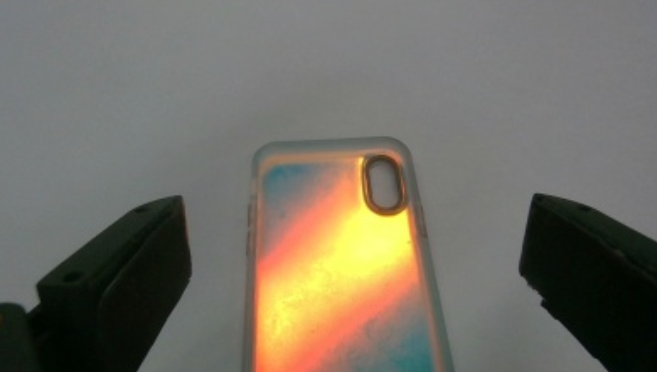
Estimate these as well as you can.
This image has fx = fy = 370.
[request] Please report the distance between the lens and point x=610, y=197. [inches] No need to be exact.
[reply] 7
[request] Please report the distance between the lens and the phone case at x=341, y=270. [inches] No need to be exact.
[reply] 6
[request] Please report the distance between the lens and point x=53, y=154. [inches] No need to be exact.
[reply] 7
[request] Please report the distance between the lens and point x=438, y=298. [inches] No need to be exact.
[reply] 6
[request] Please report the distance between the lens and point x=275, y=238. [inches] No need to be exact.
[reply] 6
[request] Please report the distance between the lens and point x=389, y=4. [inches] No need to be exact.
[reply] 10
